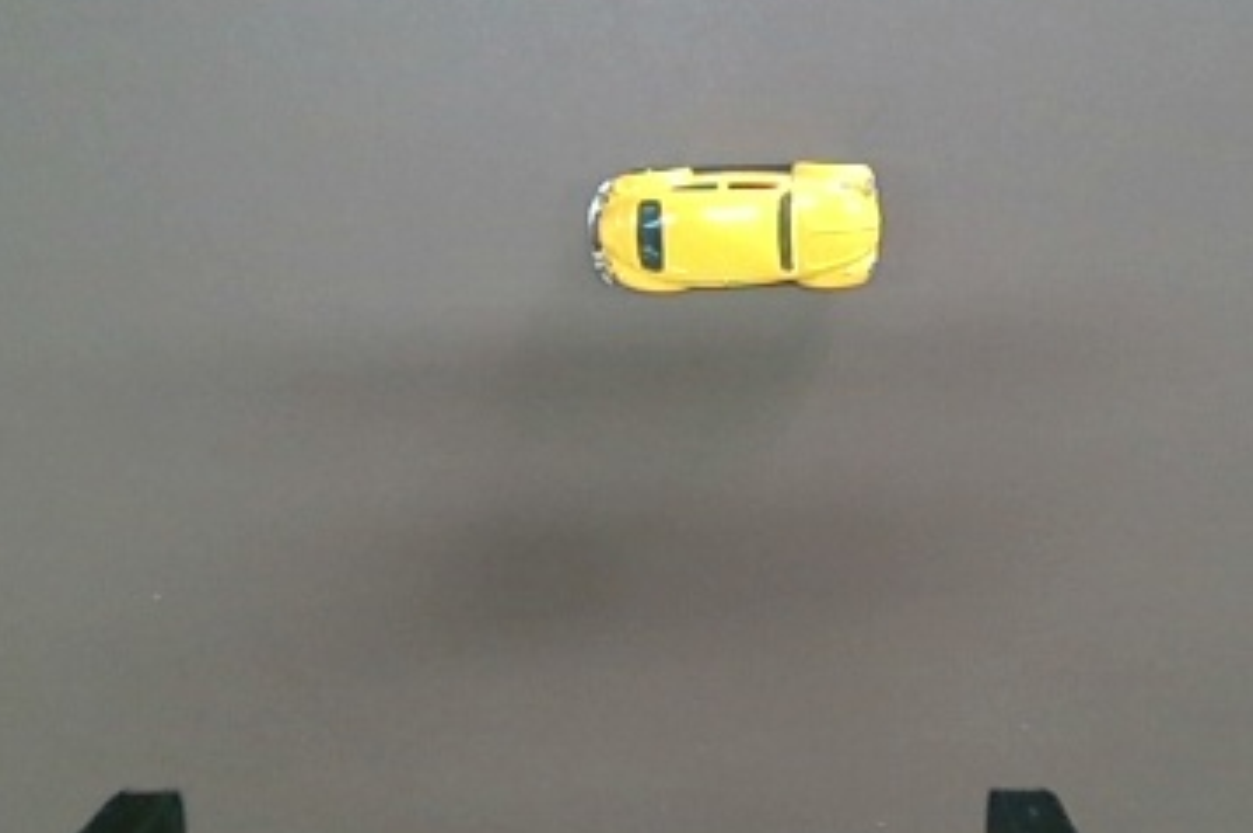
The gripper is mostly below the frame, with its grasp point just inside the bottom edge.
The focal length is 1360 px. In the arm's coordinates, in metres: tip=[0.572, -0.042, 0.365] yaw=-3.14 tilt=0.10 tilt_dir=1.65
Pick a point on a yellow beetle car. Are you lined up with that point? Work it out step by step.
Yellow beetle car: pixel (670, 229)
Where the gripper would land: (641, 289)
Offset right in the image ~ 0.011 m
Offset up in the image ~ 0.025 m
Image right, in the arm's axes = (cos(yaw), sin(yaw)) = (cos(-3.14), sin(-3.14)) = (-1.000, -0.002)
Image up, in the arm's axes = (-sin(yaw), cos(yaw)) = (0.002, -1.000)
Move = offset right * image right + offset up * image up = 0.011 * (-1.000, -0.002) + 0.025 * (0.002, -1.000) = (-0.011, -0.025) m
New position = tip + move = (0.572, -0.042) + (-0.011, -0.025) = (0.561, -0.067) m
Length of the move = sqrt((-0.011)**2 + (-0.025)**2) = 0.027 m
Lined up (within 0.02 m)? 0.027 >= 0.02, so no
